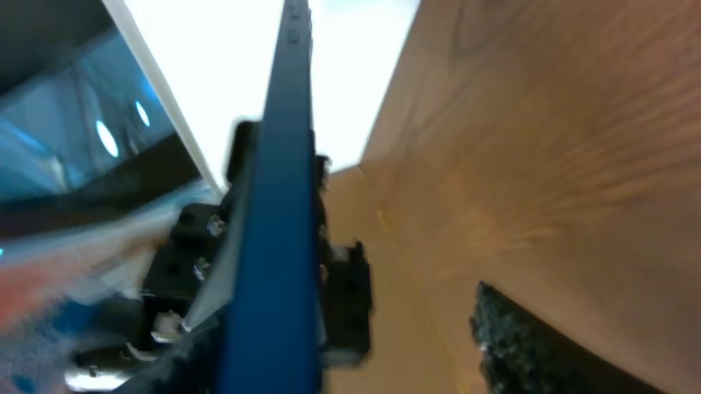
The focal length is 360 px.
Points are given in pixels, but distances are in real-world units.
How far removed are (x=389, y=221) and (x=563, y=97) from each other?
1.872ft

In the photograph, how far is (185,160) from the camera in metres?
0.717

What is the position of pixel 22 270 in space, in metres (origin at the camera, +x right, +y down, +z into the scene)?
(-0.681, 0.158, 0.739)

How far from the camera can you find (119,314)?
0.198 meters

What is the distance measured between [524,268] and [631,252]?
15.6 cm

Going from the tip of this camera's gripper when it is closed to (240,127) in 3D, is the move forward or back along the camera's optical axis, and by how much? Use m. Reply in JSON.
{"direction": "forward", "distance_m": 0.104}

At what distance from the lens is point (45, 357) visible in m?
0.710

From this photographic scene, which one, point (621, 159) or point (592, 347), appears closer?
point (621, 159)

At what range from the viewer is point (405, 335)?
32.77 inches

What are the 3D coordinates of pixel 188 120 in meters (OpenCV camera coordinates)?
(-0.258, -0.122, 0.577)

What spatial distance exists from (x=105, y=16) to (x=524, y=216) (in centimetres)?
54.2

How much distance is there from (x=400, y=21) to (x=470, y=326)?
546 millimetres

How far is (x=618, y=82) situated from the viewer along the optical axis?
288 millimetres

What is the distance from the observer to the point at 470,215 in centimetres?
54.8

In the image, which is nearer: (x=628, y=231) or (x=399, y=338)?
(x=628, y=231)

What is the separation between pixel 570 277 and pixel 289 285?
1.415ft

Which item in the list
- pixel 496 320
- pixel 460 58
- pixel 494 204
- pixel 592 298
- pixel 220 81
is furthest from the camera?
pixel 220 81

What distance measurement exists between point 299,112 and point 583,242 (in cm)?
37.7

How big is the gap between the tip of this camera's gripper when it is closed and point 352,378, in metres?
0.793

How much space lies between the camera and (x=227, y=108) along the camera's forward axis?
0.576 metres

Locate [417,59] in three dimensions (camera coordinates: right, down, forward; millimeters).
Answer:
(107, -205, 535)

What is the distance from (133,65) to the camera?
46.3 cm

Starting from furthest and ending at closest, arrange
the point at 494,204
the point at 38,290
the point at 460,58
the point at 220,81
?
1. the point at 38,290
2. the point at 220,81
3. the point at 494,204
4. the point at 460,58

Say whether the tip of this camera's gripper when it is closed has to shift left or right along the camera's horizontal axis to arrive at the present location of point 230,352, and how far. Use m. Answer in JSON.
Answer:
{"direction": "left", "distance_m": 0.022}

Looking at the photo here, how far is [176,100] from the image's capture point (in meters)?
0.524

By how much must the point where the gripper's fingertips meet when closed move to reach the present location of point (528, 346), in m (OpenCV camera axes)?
(0.036, -0.005, -0.025)

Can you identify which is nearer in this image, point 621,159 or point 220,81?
point 621,159
